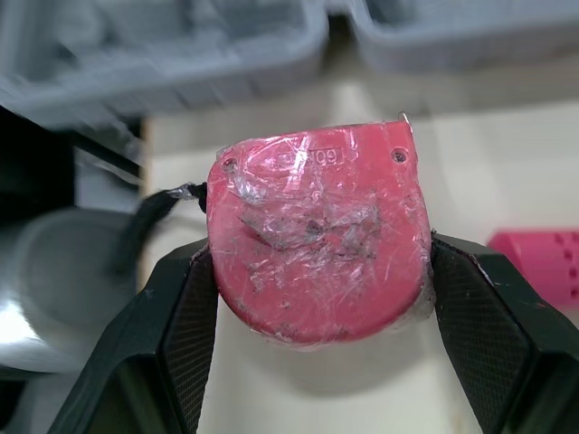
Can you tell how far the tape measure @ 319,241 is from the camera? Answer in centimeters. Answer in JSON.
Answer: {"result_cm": 8.8}
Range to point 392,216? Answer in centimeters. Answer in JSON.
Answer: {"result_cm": 8.9}
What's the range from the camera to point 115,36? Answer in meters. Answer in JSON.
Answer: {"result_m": 0.138}
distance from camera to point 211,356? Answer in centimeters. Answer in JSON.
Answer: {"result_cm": 8.7}
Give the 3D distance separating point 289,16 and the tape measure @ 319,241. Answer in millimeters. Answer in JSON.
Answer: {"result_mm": 82}
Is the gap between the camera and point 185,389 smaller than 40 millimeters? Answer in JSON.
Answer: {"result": false}
